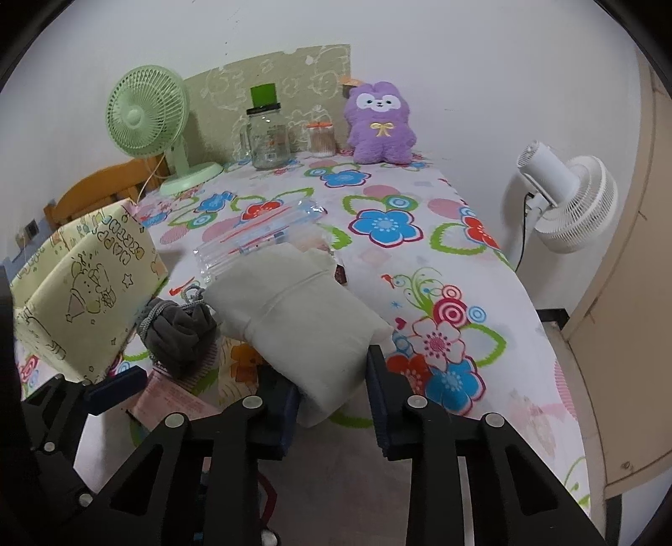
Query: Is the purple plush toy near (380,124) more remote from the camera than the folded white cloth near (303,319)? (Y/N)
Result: Y
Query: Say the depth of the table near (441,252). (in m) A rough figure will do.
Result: Approximately 0.23 meters
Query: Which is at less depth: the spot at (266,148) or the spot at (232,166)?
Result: The spot at (266,148)
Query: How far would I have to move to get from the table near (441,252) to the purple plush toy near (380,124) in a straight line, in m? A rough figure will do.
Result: Approximately 0.34 meters
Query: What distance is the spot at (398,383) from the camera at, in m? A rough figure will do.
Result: Approximately 0.09 meters
